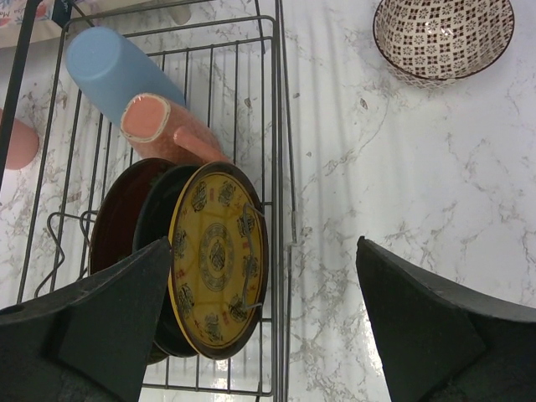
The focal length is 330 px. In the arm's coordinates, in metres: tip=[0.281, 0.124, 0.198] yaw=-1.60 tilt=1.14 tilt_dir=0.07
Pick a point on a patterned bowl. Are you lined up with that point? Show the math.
Patterned bowl: pixel (434, 42)
Going straight down, the gripper lands at: (302, 270)
Gap right in the picture ≈ 0.148 m
Gap up in the picture ≈ 0.230 m
Picture right, in the arm's axes = (cos(yaw), sin(yaw)) = (cos(-1.60), sin(-1.60)) = (-0.029, -1.000)
Picture up, in the arm's axes = (-sin(yaw), cos(yaw)) = (1.000, -0.029)
Move = gap right * picture right + gap up * picture up = 0.148 * (-0.029, -1.000) + 0.230 * (1.000, -0.029) = (0.226, -0.155) m
New position = tip + move = (0.281, 0.124) + (0.226, -0.155) = (0.507, -0.031) m
Length of the move = sqrt(0.226^2 + (-0.155)^2) = 0.274 m
Lined up (within 0.02 m)? 0.274 >= 0.02, so no
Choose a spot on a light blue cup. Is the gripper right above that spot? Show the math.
Light blue cup: pixel (109, 67)
Going straight down, the gripper lands at: (302, 270)
Gap right in the picture ≈ -0.138 m
Gap up in the picture ≈ 0.157 m
Picture right, in the arm's axes = (cos(yaw), sin(yaw)) = (cos(-1.60), sin(-1.60)) = (-0.029, -1.000)
Picture up, in the arm's axes = (-sin(yaw), cos(yaw)) = (1.000, -0.029)
Move = gap right * picture right + gap up * picture up = -0.138 * (-0.029, -1.000) + 0.157 * (1.000, -0.029) = (0.161, 0.133) m
New position = tip + move = (0.281, 0.124) + (0.161, 0.133) = (0.442, 0.257) m
Length of the move = sqrt(0.161^2 + 0.133^2) = 0.209 m
Lined up (within 0.02 m)? 0.209 >= 0.02, so no
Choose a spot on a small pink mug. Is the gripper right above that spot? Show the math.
Small pink mug: pixel (159, 127)
Going straight down, the gripper lands at: (302, 270)
Gap right in the picture ≈ -0.099 m
Gap up in the picture ≈ 0.108 m
Picture right, in the arm's axes = (cos(yaw), sin(yaw)) = (cos(-1.60), sin(-1.60)) = (-0.029, -1.000)
Picture up, in the arm's axes = (-sin(yaw), cos(yaw)) = (1.000, -0.029)
Move = gap right * picture right + gap up * picture up = -0.099 * (-0.029, -1.000) + 0.108 * (1.000, -0.029) = (0.111, 0.096) m
New position = tip + move = (0.281, 0.124) + (0.111, 0.096) = (0.392, 0.220) m
Length of the move = sqrt(0.111^2 + 0.096^2) = 0.147 m
Lined up (within 0.02 m)? 0.147 >= 0.02, so no
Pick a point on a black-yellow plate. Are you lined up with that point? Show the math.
Black-yellow plate: pixel (214, 255)
Going straight down, the gripper lands at: (302, 270)
Gap right in the picture ≈ -0.060 m
Gap up in the picture ≈ 0.008 m
Picture right, in the arm's axes = (cos(yaw), sin(yaw)) = (cos(-1.60), sin(-1.60)) = (-0.029, -1.000)
Picture up, in the arm's axes = (-sin(yaw), cos(yaw)) = (1.000, -0.029)
Move = gap right * picture right + gap up * picture up = -0.060 * (-0.029, -1.000) + 0.008 * (1.000, -0.029) = (0.010, 0.060) m
New position = tip + move = (0.281, 0.124) + (0.010, 0.060) = (0.291, 0.184) m
Length of the move = sqrt(0.010^2 + 0.060^2) = 0.061 m
Lined up (within 0.02 m)? 0.061 >= 0.02, so no
